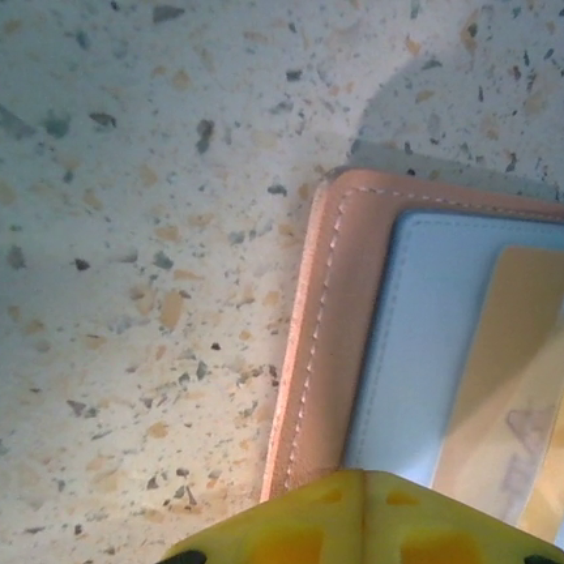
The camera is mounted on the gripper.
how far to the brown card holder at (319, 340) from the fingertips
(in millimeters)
32
